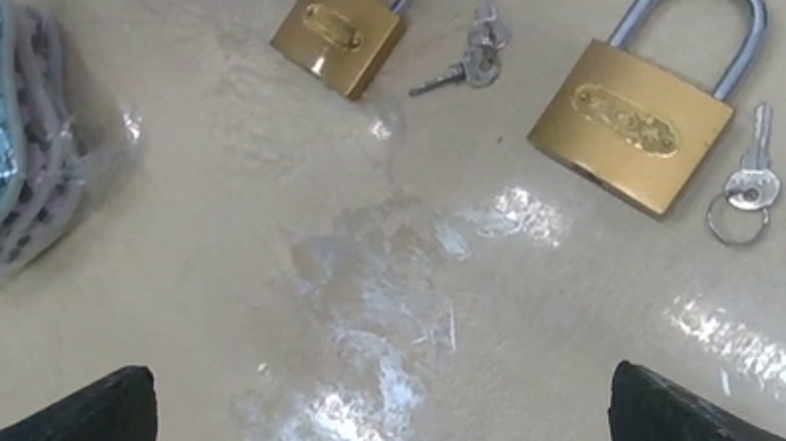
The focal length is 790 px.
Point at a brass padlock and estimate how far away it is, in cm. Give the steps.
Pixel: (625, 120)
Edges: (609, 40), (728, 119)
Size in the image = sqrt((728 - 609)^2 + (119 - 40)^2) = 143 px
Actual size: about 5.9 cm
Distance from the camera = focal length * actual size / size in the image = 790 * 5.9 / 143 = 32.6 cm
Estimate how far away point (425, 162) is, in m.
0.37
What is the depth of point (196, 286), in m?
0.41
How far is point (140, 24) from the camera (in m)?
0.45
